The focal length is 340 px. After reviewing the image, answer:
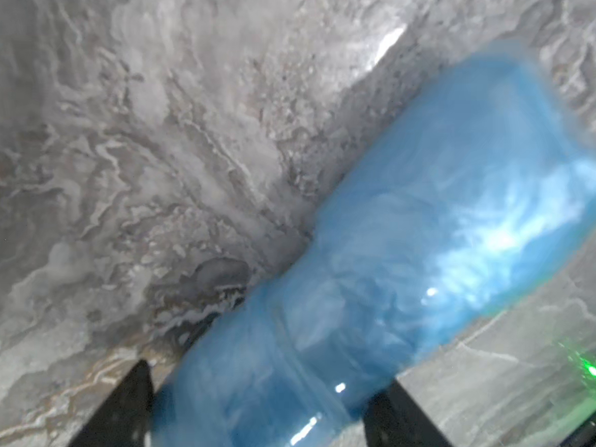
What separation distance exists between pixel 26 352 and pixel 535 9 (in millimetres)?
156

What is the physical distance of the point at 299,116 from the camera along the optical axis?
0.076 meters

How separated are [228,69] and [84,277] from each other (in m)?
0.063

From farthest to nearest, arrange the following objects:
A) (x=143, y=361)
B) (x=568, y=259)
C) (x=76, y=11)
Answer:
(x=568, y=259) → (x=143, y=361) → (x=76, y=11)

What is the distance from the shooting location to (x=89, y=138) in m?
0.068

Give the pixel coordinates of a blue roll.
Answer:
[421, 231]

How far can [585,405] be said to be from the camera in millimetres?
164

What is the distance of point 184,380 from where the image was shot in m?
0.080

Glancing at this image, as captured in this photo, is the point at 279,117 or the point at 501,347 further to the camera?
the point at 501,347

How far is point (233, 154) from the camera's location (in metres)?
0.077

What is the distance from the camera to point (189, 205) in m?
0.081

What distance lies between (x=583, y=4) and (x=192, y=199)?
3.95 inches

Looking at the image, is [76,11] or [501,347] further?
[501,347]

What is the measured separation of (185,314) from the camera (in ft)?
0.327

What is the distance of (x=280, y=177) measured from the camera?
0.083 meters

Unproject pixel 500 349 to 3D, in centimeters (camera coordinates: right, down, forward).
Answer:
(7.1, 4.1, 13.5)

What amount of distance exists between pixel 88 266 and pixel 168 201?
1.12 inches

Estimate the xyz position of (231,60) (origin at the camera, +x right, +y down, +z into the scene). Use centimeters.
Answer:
(-1.4, -3.1, 6.6)
